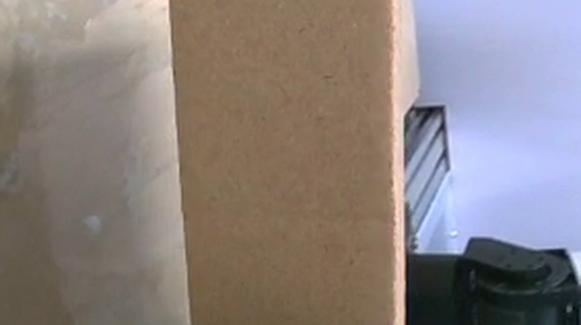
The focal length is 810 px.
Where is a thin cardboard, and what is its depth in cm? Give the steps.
Position in the image: (291, 101)
Endpoints: (193, 312), (403, 299)
Size in the image = sqrt((403 - 193)^2 + (312 - 299)^2) = 210 px
Physical size: about 3.0 cm
Depth = focal length * physical size / size in the image = 810 * 3.0 / 210 = 11.6 cm
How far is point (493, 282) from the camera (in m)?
0.54
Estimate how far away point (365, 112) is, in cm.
10.7
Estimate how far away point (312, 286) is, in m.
0.11
